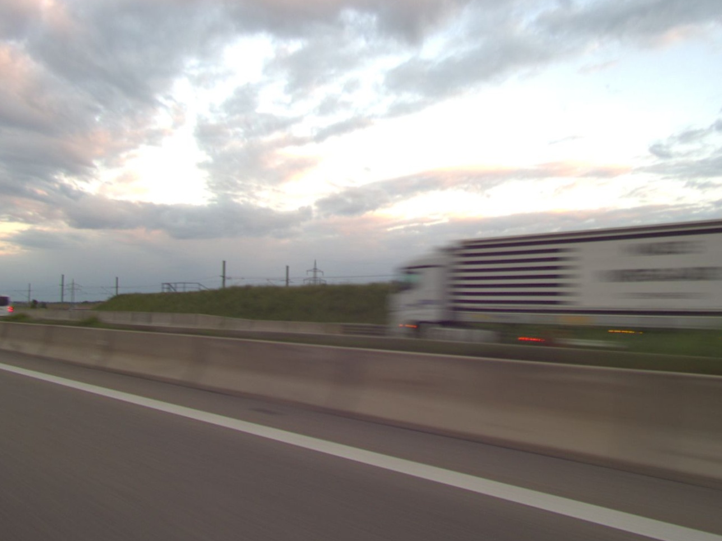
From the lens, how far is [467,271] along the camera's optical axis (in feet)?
65.5

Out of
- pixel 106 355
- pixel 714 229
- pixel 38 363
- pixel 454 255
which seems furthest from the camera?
pixel 454 255

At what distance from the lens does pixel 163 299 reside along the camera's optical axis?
188 feet

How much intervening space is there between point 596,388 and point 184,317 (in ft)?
138

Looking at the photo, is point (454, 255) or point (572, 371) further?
point (454, 255)

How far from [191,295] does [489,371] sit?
2068 inches

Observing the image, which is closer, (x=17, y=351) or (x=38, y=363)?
(x=38, y=363)

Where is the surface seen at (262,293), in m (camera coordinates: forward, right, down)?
(47.49, -8.43, 1.95)

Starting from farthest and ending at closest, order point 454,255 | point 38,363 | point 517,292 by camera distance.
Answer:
point 454,255 → point 517,292 → point 38,363

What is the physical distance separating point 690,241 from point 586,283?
3.00m

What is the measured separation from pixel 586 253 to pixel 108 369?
44.6ft

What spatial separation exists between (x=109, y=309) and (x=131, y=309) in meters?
4.98

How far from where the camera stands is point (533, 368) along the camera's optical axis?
5.43 meters

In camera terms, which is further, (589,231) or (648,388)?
(589,231)

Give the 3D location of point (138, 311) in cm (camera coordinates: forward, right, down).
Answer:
(5770, -2302, 410)

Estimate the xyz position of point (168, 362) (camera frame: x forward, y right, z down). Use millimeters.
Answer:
(9979, -3457, 1607)

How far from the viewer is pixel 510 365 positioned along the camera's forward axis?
5574 mm

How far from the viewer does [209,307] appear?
49.8m

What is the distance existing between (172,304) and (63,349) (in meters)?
43.0

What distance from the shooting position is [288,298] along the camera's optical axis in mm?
43950

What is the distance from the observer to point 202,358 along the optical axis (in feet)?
30.6

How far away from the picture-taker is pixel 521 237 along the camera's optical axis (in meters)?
18.6

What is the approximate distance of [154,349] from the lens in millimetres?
10361
